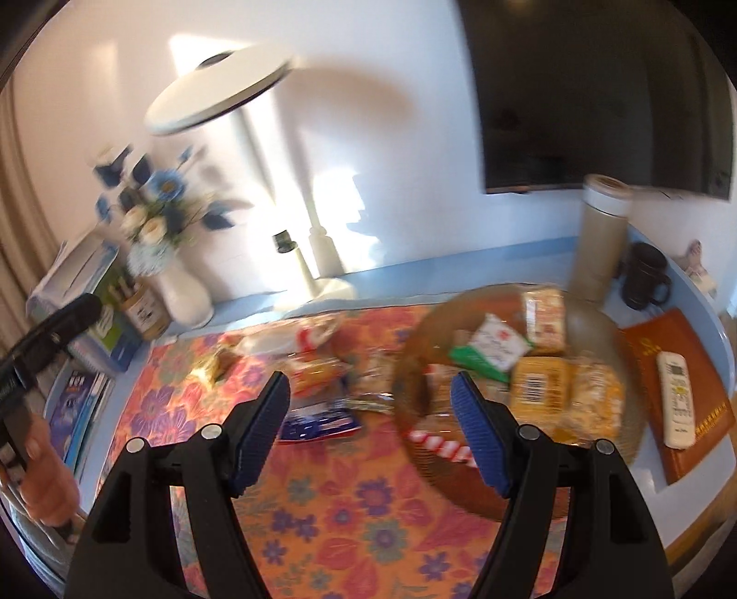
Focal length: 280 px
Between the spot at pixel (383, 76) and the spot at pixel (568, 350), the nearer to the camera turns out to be the spot at pixel (568, 350).
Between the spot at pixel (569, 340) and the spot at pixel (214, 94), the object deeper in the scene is the spot at pixel (569, 340).
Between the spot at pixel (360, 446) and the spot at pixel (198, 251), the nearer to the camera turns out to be the spot at pixel (360, 446).
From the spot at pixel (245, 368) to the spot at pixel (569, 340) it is 43.9cm.
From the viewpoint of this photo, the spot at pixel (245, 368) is 39.9cm away.
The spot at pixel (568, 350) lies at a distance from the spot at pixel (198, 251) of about 62.5cm.
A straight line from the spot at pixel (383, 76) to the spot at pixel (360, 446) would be 47.7cm long.
